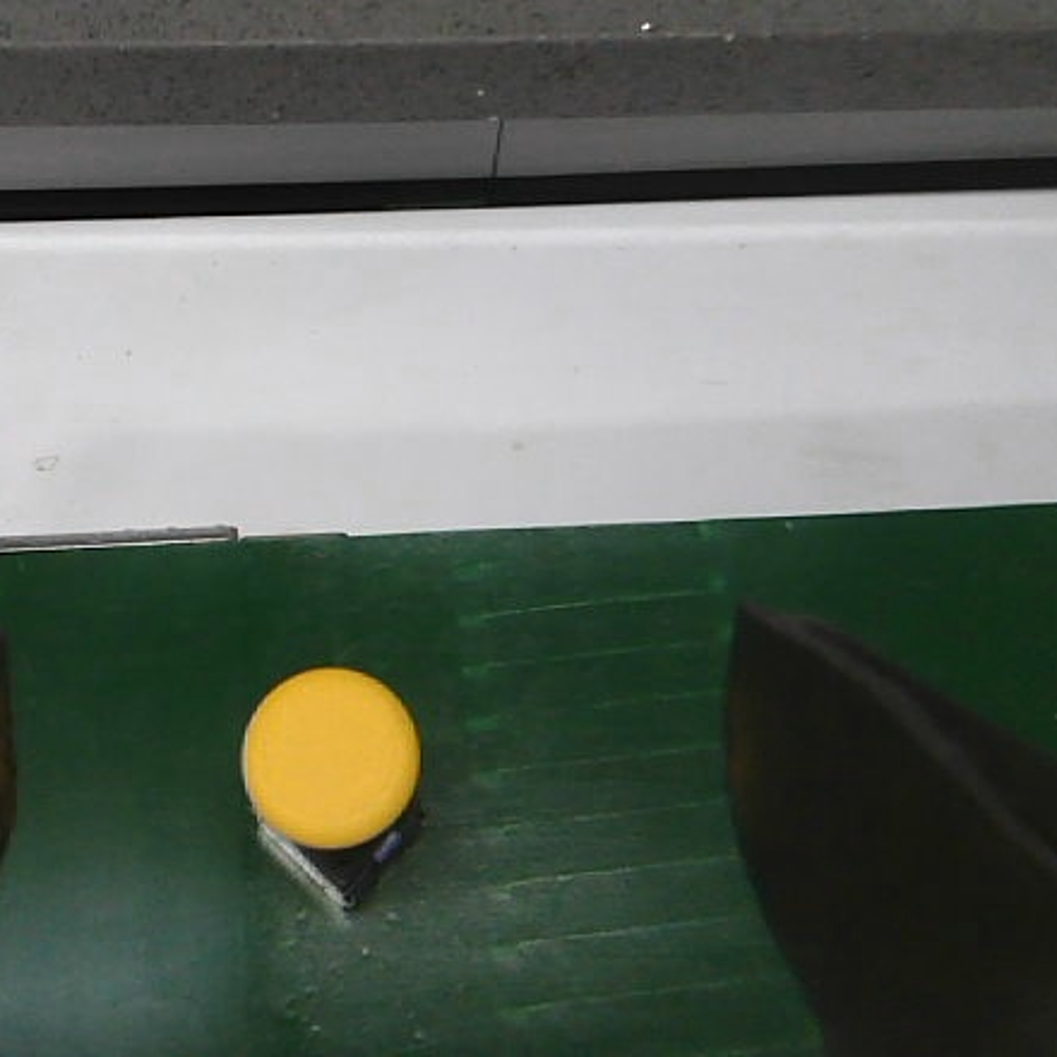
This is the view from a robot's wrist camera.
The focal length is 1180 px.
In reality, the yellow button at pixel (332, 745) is 4.1 cm wide.
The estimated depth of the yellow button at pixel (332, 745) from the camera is 27.4 cm.
